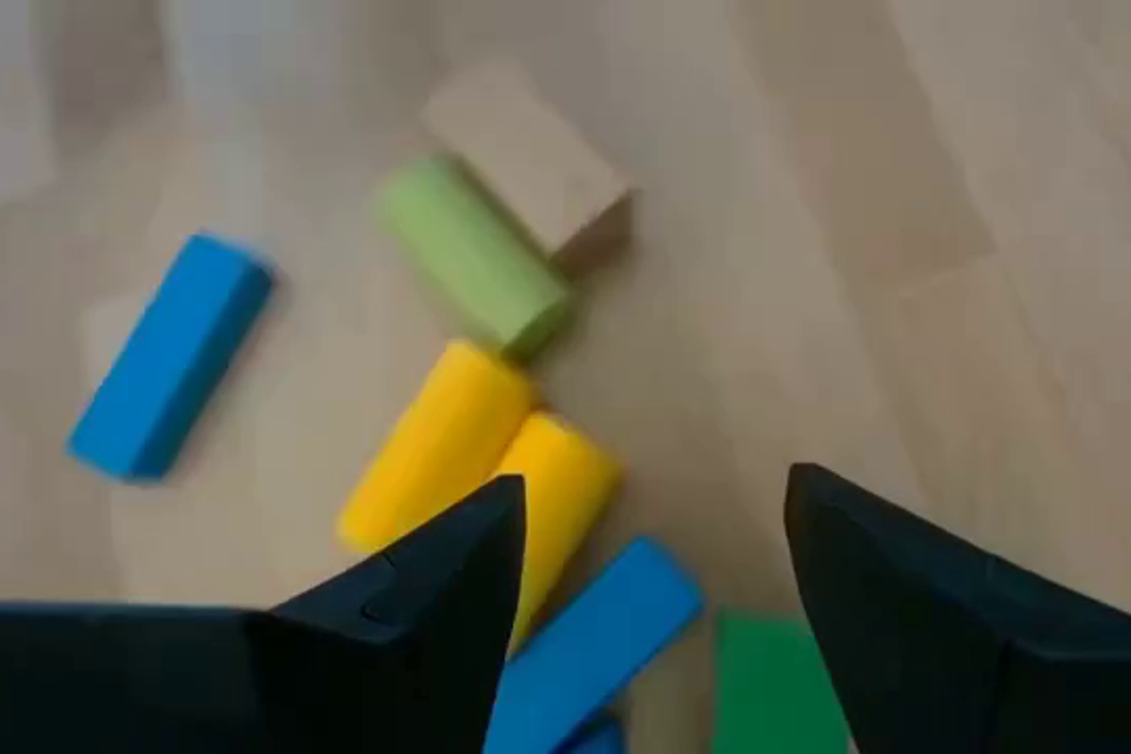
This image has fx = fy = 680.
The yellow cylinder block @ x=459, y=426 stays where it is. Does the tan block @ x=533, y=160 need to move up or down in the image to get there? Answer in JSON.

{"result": "down"}

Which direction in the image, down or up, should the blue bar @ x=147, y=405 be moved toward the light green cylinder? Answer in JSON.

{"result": "up"}

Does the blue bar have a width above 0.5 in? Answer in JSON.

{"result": true}

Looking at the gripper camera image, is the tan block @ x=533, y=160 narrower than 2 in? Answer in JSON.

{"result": true}

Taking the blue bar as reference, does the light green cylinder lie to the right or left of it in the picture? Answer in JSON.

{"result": "right"}

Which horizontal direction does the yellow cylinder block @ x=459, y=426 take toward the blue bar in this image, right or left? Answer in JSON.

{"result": "left"}

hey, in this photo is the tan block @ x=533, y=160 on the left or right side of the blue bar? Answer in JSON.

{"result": "right"}

